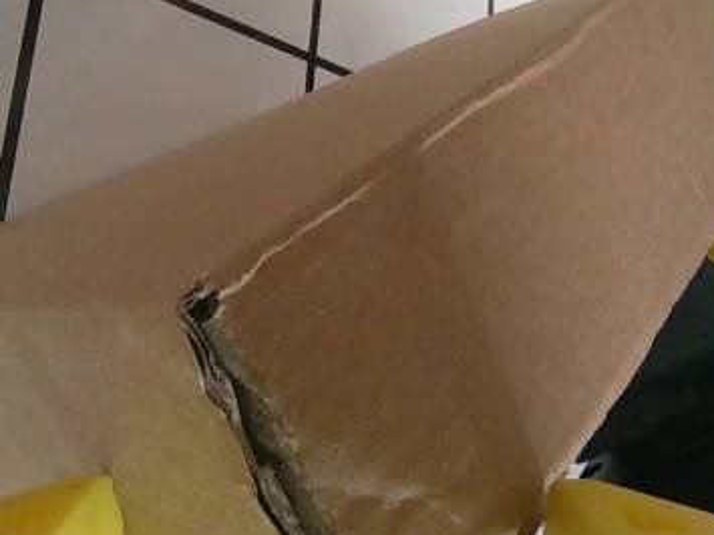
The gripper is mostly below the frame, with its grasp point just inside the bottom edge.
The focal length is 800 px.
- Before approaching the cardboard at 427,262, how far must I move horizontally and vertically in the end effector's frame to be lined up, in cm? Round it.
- Right 1 cm; up 3 cm
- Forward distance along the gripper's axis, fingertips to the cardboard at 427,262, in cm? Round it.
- 1 cm
